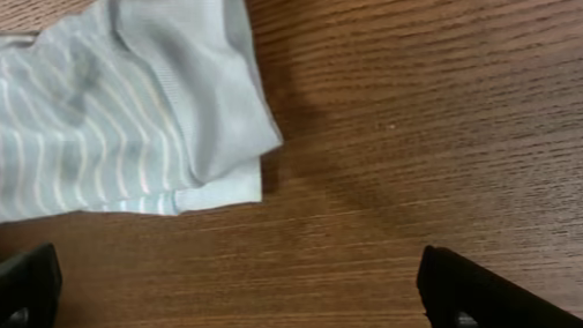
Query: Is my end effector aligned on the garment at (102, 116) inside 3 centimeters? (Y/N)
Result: N
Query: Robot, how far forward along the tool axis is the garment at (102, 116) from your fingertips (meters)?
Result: 0.08 meters in the pointing direction.
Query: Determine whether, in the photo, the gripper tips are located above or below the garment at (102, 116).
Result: In the photo, the gripper tips are below the garment at (102, 116).
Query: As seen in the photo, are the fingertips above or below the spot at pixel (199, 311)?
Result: In the photo, the fingertips are above the spot at pixel (199, 311).
